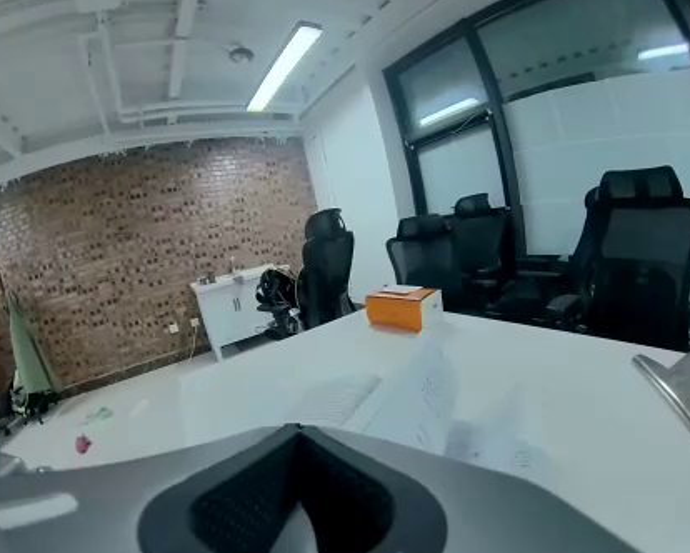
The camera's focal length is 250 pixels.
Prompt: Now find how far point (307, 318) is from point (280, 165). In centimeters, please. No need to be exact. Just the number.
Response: 235

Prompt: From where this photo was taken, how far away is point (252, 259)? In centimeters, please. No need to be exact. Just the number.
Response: 280

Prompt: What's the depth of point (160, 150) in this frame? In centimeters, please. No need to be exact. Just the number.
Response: 214

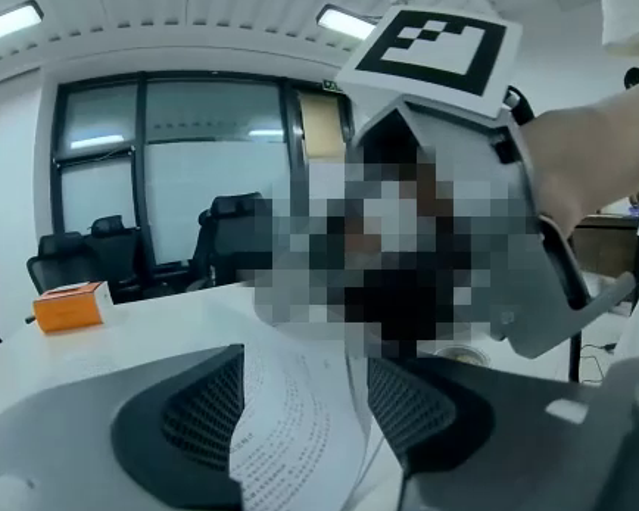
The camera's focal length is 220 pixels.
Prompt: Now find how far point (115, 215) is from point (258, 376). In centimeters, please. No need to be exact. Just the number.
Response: 212

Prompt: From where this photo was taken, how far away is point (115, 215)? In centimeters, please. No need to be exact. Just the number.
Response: 144

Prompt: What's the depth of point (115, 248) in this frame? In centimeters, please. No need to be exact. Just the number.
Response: 142

